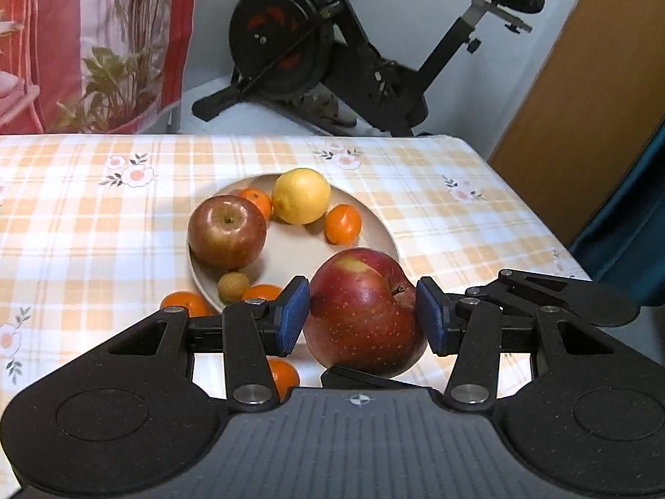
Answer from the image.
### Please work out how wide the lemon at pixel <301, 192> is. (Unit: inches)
Approx. 2.2 inches

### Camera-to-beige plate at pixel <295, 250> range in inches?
Approx. 13.7 inches

